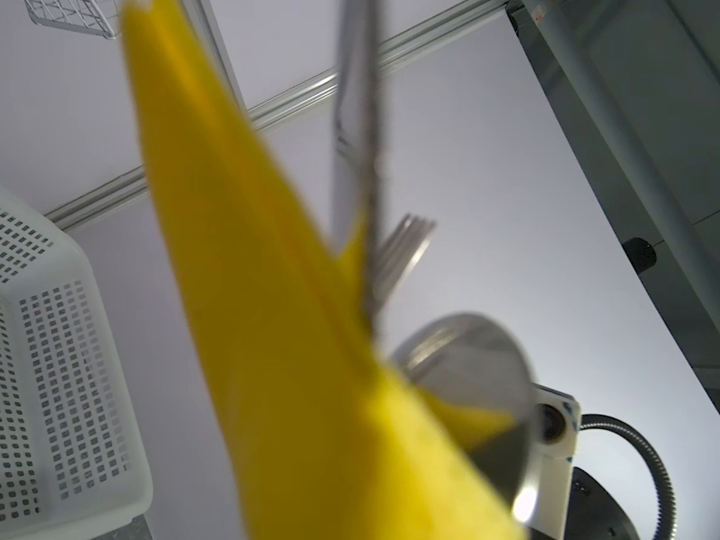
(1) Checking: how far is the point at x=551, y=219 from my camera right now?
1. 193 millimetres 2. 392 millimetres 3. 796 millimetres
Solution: 3
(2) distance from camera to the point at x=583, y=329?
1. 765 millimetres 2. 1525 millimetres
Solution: 1
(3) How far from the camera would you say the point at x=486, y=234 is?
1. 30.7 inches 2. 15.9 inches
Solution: 1
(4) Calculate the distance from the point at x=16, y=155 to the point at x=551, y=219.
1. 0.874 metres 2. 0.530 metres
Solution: 1
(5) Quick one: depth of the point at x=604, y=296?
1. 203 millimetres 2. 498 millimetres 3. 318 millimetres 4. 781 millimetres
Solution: 4
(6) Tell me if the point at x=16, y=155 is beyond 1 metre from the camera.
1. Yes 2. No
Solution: 2
